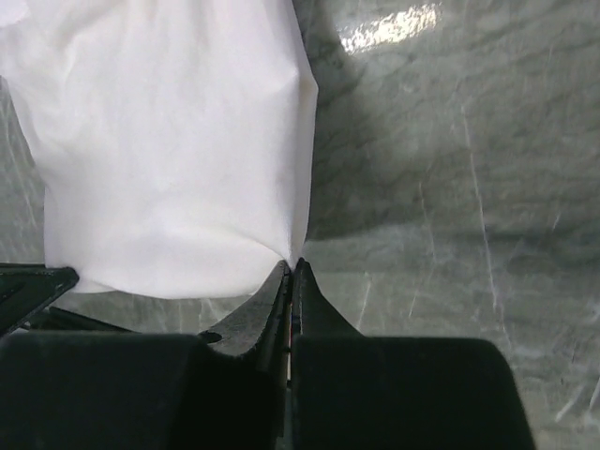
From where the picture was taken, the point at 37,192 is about 39.2 centimeters away.
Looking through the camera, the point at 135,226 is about 25.5 centimeters away.
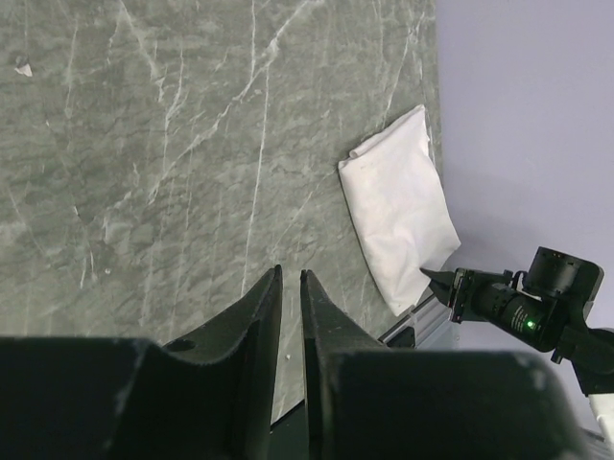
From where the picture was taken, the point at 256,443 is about 9.2 centimeters away.
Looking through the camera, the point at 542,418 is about 3.0 centimeters away.
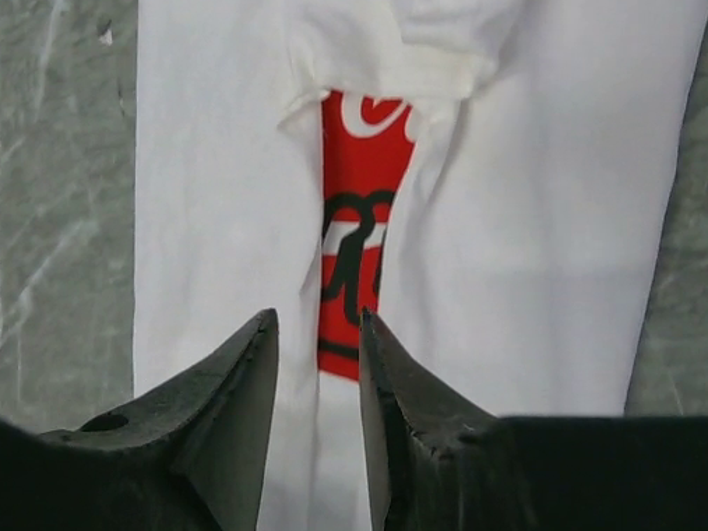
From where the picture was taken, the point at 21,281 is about 36.6 centimeters away.
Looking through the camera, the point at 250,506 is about 10.5 centimeters away.
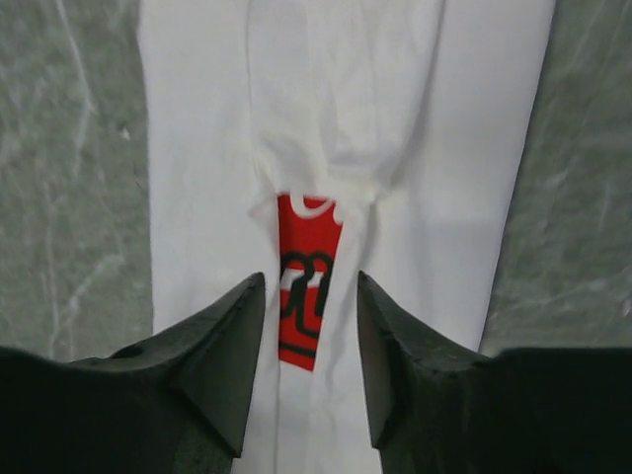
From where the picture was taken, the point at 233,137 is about 27.5 centimeters away.
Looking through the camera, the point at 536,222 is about 22.5 centimeters away.
